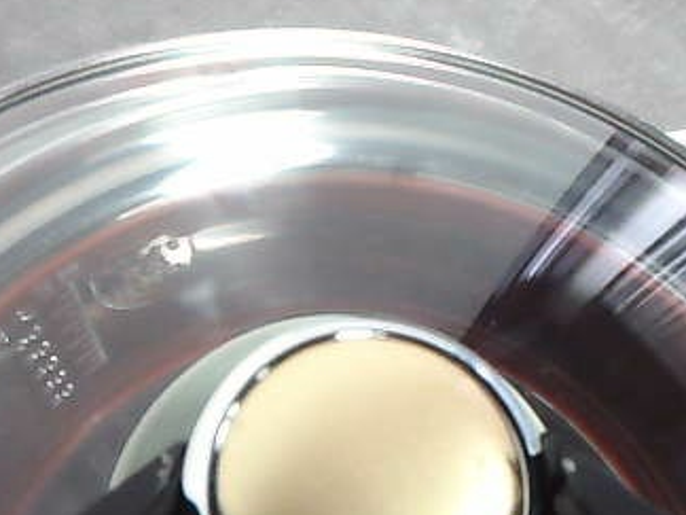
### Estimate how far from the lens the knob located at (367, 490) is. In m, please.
0.112 m, roughly.

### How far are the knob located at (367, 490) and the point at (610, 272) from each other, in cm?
I'd say 11.2 cm.

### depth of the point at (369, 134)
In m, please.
0.217 m from the camera.

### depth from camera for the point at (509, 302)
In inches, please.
I'd estimate 8.3 in.

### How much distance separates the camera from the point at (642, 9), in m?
Estimated at 0.439 m.

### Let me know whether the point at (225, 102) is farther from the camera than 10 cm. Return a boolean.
true

